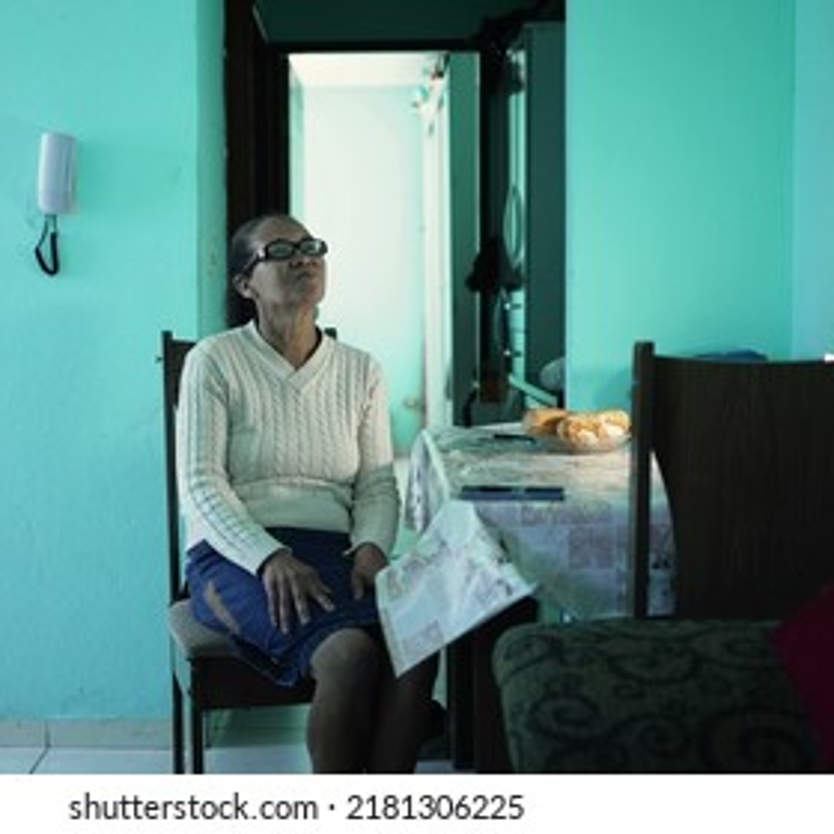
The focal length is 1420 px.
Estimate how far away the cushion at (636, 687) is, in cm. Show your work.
Opposite edges: (499, 695), (797, 697)
Real size ≈ 27.5 cm
Size in the image = √((797 − 499)² + (697 − 695)²) = 298 px
Depth = focal length × real size ÷ size in the image = 1420 × 27.5 ÷ 298 = 131.0 cm
